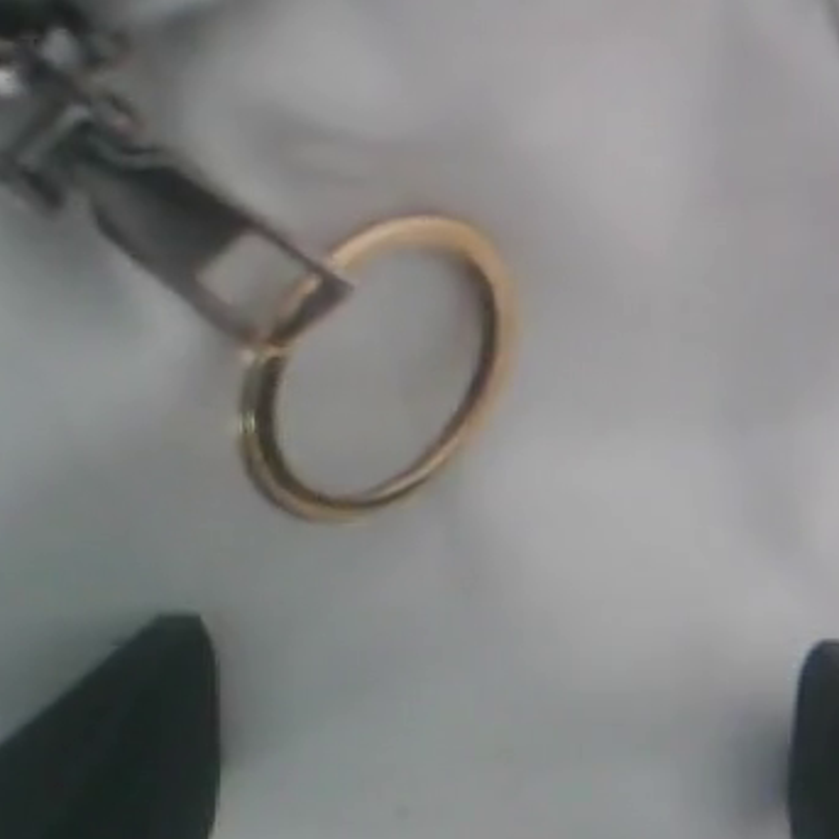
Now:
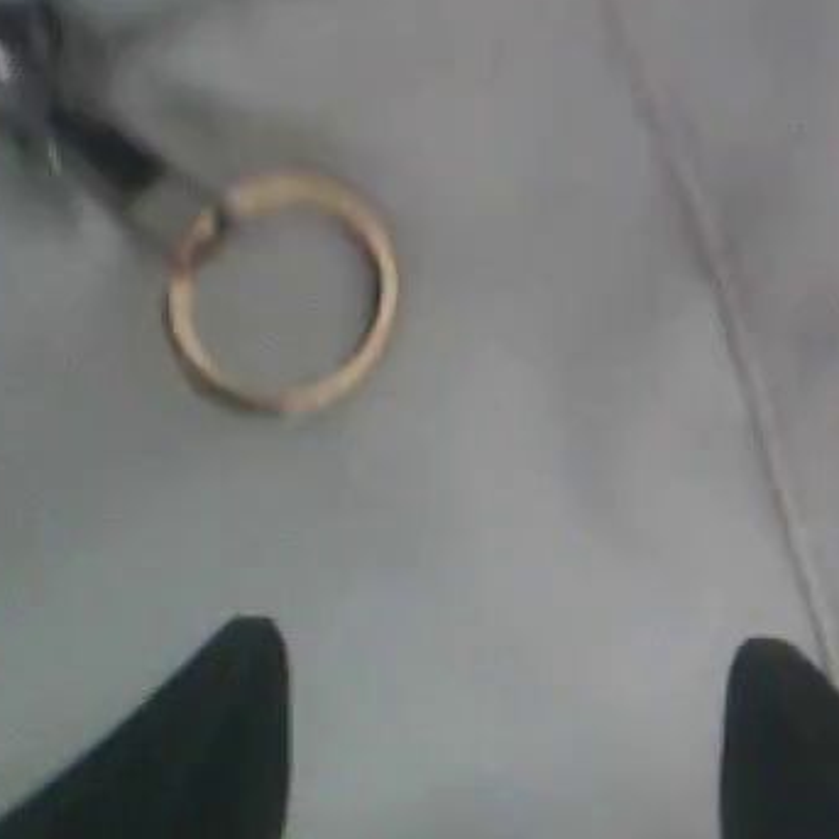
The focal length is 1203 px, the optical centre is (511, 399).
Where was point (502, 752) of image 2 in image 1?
[686, 807]
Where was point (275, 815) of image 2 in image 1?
on the gripper
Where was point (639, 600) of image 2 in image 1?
[836, 634]
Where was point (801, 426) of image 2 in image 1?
out of view
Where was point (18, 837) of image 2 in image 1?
on the gripper
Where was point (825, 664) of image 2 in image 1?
out of view
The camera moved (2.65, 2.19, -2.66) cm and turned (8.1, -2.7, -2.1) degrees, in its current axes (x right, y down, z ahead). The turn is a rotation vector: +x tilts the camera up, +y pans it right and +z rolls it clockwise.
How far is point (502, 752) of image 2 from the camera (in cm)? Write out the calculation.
Match in image 1: (686, 807)
Lens distortion: small
With the camera's turn undone = (686, 807) rotated by (-8.1, 2.7, 2.1) degrees = (738, 1020)
Parallax in y = 1020 − 752 = 268 px
Pixels from centre = 1020 − 399 = 621 px
Depth = (focal length × move down − pixels from centre × move ahead) ÷ parallax = (1203 × 2.19 − 621 × (-2.66)) ÷ 268 = (2634.57 − (-1651.86)) ÷ 268 = 4286.43 ÷ 268 = 16.0 cm
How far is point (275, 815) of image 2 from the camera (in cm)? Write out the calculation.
Match in image 1: it moves with the camera, so can't triangulate
Depth by eye ≈ 11.3 cm
